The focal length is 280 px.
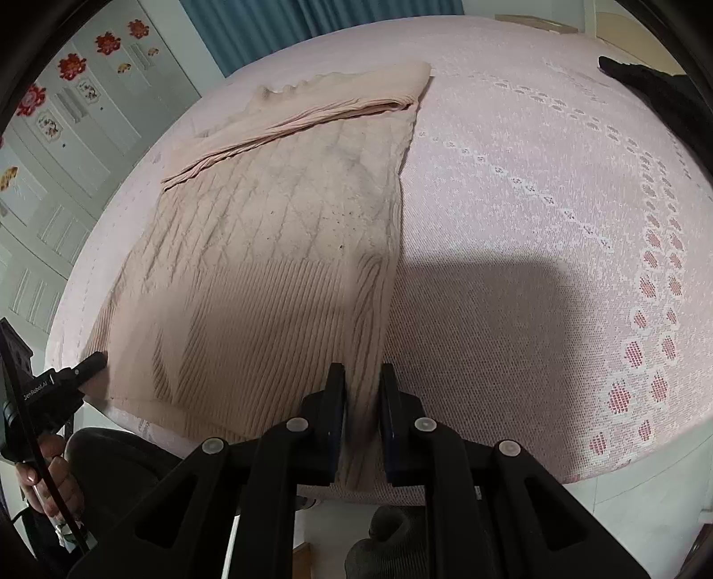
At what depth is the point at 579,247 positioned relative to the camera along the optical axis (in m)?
0.125

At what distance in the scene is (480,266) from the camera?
0.138m

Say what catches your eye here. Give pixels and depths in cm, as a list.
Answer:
- beige knitted sweater (276, 250): 16.8 cm
- bed (535, 178): 15.6 cm
- sleeves (312, 120): 24.1 cm

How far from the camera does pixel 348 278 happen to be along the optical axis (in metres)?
0.144

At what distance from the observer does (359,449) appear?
10.3 cm

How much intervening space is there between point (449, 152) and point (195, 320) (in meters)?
0.227

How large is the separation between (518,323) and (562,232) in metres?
0.073

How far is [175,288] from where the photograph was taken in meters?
0.185

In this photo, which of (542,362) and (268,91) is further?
(268,91)

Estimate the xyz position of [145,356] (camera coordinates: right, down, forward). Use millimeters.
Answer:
(-172, 42, 165)

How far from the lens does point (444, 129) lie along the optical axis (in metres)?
0.206

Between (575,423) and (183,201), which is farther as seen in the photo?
(183,201)

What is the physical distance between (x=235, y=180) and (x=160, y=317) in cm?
15.3

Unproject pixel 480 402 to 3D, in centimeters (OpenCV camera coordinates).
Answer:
(5.2, 4.4, 10.8)

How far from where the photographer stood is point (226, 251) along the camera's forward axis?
183 millimetres

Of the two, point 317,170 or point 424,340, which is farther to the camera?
point 317,170

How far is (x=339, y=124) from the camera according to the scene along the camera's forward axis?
0.236 metres

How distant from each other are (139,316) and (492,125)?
372 millimetres
